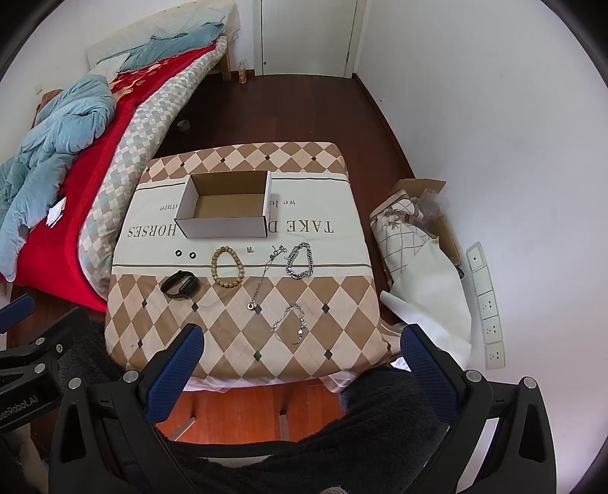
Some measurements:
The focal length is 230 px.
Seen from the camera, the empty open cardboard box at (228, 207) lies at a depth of 49.2cm.
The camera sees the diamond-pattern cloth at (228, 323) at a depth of 39.1cm.
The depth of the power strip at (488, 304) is 60.2cm.
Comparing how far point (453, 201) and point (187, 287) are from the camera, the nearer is point (187, 287).
